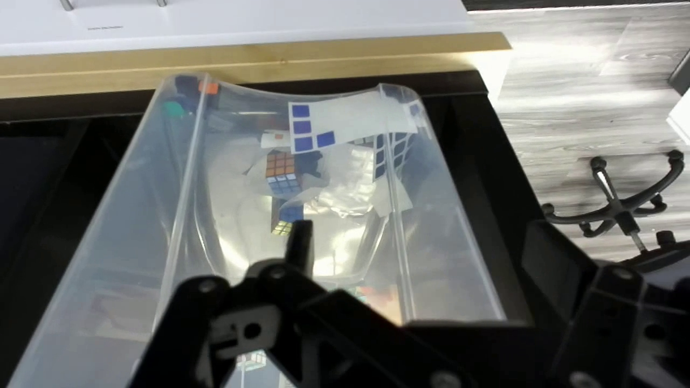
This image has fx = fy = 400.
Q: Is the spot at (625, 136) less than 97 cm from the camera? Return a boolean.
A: False
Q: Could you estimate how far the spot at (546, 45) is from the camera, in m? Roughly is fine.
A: Around 1.39 m.
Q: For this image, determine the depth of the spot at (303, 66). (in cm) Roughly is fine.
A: Around 38 cm.
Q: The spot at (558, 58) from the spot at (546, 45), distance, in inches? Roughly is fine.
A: Around 3 in.
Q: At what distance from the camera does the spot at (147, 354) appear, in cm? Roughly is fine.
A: Around 8 cm.
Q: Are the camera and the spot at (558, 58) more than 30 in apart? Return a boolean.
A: True
